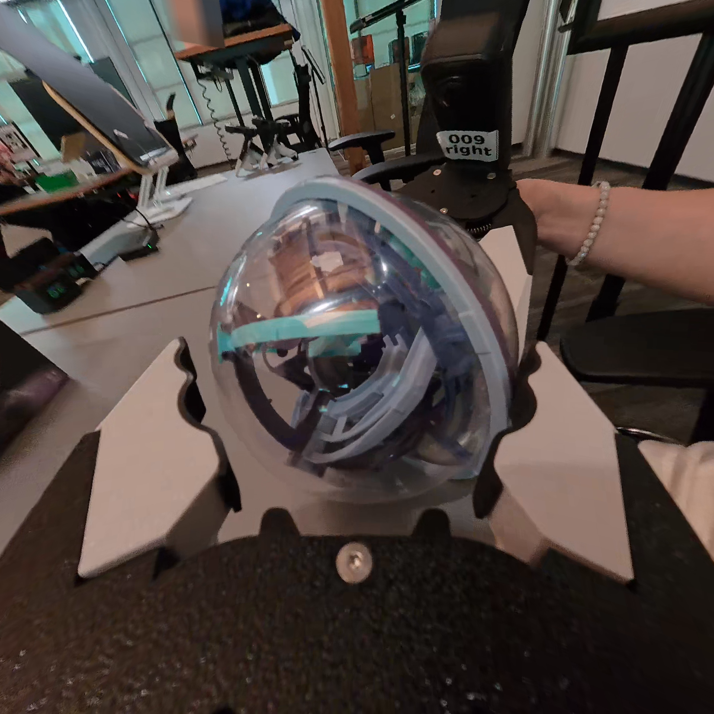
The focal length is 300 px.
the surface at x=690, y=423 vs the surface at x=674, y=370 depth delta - 65.1cm.
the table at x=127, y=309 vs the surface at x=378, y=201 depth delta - 39.4cm.
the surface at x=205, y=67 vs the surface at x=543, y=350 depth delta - 200.4cm.
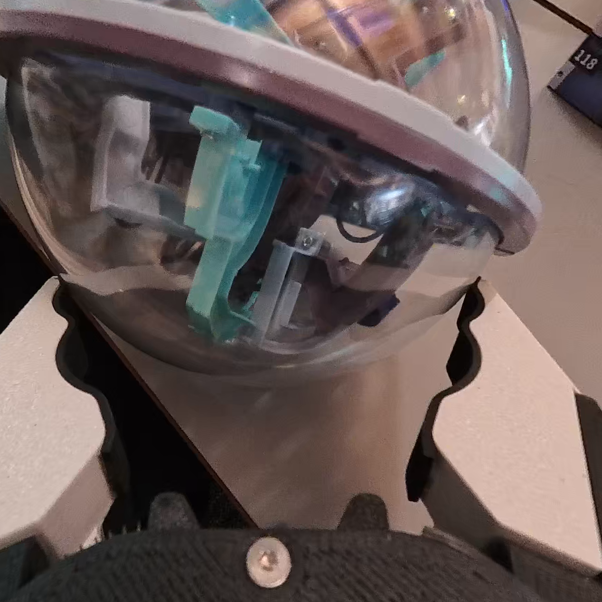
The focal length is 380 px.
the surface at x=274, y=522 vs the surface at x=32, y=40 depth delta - 9.9cm.
